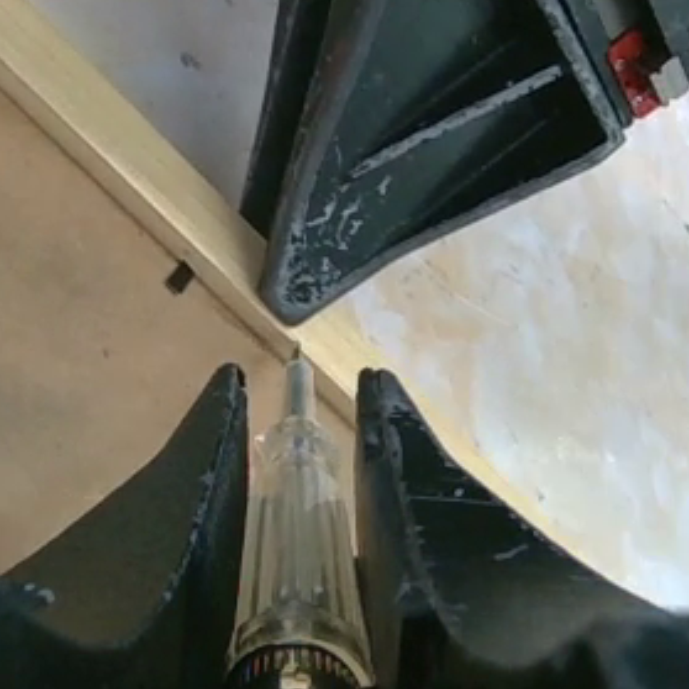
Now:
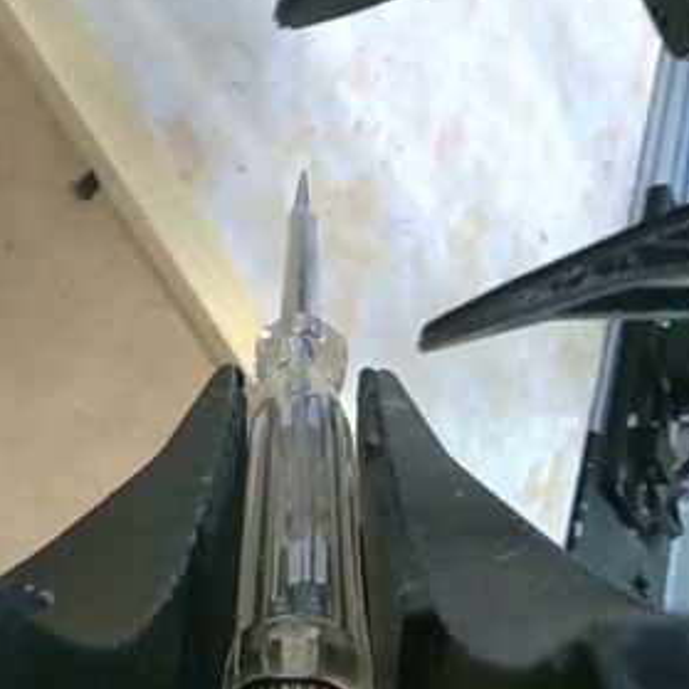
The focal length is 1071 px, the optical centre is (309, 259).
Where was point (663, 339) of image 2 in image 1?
out of view
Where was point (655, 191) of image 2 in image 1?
out of view
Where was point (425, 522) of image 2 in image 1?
on the gripper
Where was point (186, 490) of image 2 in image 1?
on the gripper
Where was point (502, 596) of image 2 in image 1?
on the gripper
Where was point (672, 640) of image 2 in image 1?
on the gripper
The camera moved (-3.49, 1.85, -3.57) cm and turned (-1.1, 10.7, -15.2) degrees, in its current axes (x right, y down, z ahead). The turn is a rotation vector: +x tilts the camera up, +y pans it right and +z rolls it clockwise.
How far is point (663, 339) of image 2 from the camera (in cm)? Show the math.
In image 1: out of view, so can't triangulate
Depth by eye ≈ 54.2 cm
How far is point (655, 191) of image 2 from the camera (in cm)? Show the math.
In image 1: out of view, so can't triangulate
Depth by eye ≈ 60.3 cm
